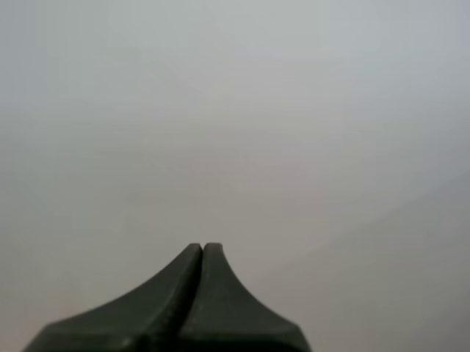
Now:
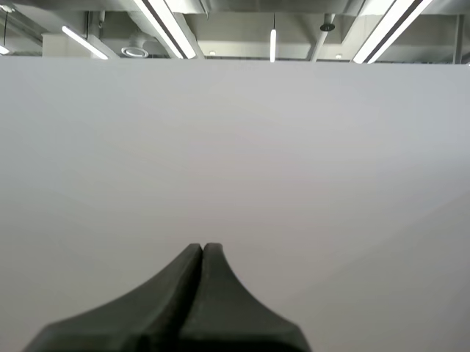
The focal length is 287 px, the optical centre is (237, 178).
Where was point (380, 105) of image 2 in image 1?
[406, 11]
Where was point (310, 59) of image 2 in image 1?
out of view
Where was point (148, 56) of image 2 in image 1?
out of view
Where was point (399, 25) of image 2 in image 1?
out of view
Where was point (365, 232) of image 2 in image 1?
[366, 195]
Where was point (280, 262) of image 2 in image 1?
[256, 234]
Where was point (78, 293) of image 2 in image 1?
[16, 272]
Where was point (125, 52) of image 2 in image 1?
out of view
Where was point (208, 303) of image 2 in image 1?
on the gripper
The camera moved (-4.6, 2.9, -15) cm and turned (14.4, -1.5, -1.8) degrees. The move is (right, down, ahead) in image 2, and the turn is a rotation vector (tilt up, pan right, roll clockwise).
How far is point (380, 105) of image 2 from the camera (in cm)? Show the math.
Same point in image 1: (406, 11)
Lens distortion: small
With the camera's turn undone = (406, 11) rotated by (-14.4, 1.5, 1.8) degrees = (402, 100)
Shift in x = 402 - 380 = 22 px
Pixels from centre = 402 - 237 = 165 px
Depth = (focal length · move right - pixels from centre · move ahead) / shift = (287 · (-4.6) - 165 · (-15)) / 22 = (-1320.2 - (-2475)) / 22 = 1154.8 / 22 = 52.5 cm
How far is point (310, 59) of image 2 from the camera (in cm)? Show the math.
Same point in image 1: out of view, so can't triangulate
Estimated depth ≈ 412.1 cm
